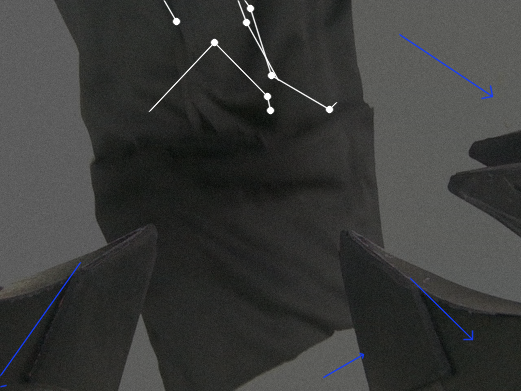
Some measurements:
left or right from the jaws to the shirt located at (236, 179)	left
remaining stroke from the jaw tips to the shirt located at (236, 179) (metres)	0.090
